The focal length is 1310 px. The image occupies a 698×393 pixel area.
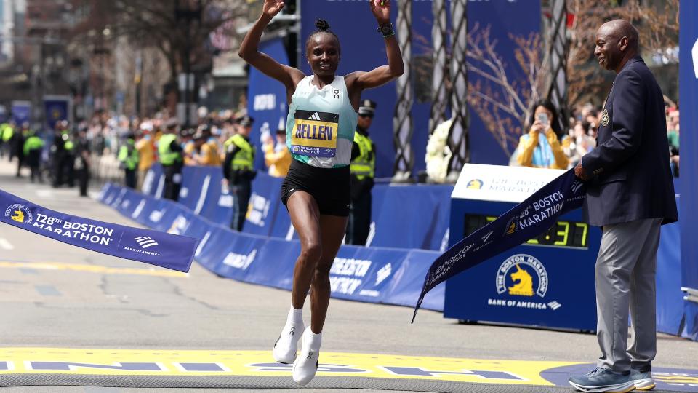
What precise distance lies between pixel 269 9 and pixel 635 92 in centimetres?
206

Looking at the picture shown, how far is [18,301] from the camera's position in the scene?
1209 centimetres

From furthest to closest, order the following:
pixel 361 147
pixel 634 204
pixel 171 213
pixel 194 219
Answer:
1. pixel 171 213
2. pixel 194 219
3. pixel 361 147
4. pixel 634 204

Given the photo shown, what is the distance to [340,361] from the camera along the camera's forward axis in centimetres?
851

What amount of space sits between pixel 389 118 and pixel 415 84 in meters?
0.94

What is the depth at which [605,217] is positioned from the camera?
732 centimetres

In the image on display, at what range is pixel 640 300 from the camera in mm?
7414

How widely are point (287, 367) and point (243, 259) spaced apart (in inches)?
313

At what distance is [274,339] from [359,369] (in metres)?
1.86

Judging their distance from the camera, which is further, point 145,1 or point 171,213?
point 145,1

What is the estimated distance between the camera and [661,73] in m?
31.3

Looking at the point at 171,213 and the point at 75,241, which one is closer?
the point at 75,241

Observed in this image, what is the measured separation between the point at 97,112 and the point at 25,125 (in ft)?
87.4

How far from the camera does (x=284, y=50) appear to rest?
76.3 ft

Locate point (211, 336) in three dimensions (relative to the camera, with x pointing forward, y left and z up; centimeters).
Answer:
(981, 102, -105)

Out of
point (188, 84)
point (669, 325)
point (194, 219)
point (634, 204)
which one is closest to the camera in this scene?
point (634, 204)

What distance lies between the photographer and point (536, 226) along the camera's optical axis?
26.0ft

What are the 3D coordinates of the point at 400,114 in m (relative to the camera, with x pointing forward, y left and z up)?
(20.88, -0.83, 1.30)

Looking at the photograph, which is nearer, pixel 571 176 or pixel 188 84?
pixel 571 176

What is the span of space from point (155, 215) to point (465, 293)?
14.7 metres

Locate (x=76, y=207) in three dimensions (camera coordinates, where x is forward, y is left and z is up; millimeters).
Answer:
(30531, 6333, -245)

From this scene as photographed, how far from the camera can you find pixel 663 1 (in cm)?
2822

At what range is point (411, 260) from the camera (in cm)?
1302
